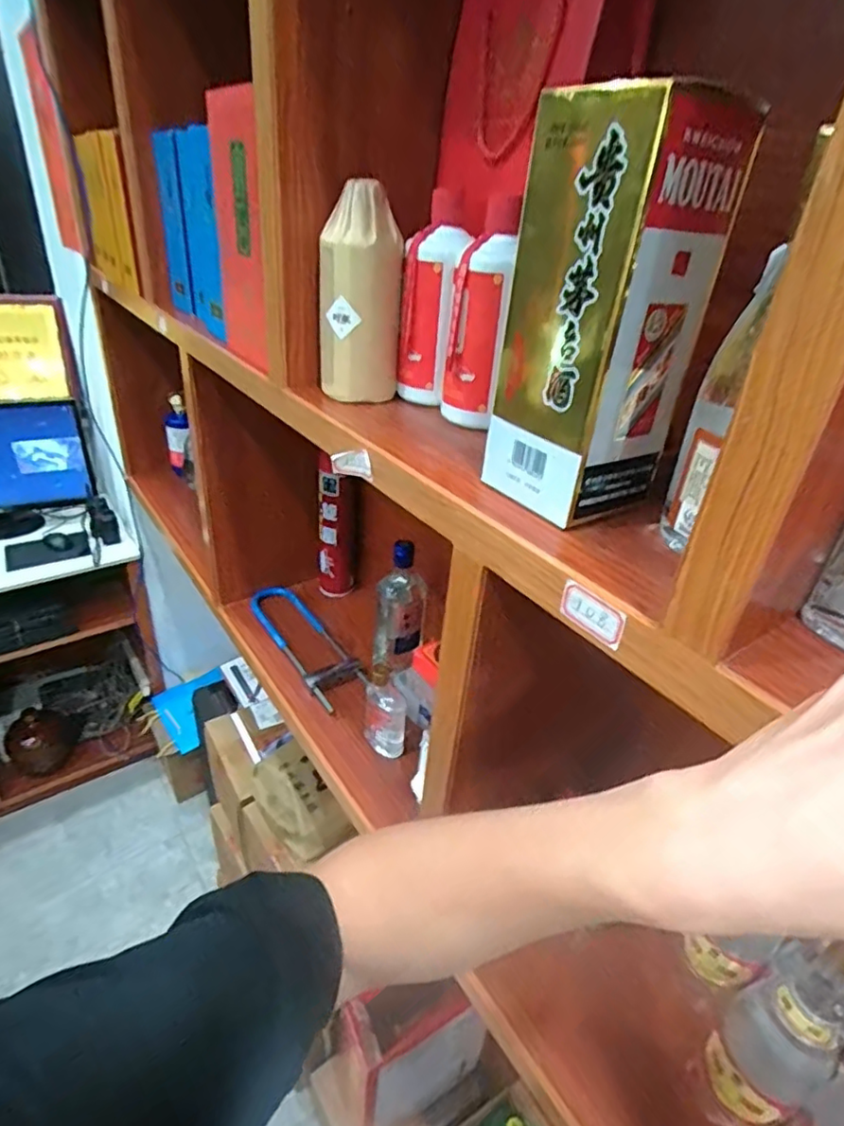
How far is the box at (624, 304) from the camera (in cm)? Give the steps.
Endpoints: (692, 79), (553, 526)
Actual span: about 29.8 cm
Span in the image = sqrt((692 - 553)^2 + (526 - 79)^2) = 468 px
Focal length: about 600 px
Distance = focal length * actual span / span in the image = 600 * 29.8 / 468 = 38.2 cm
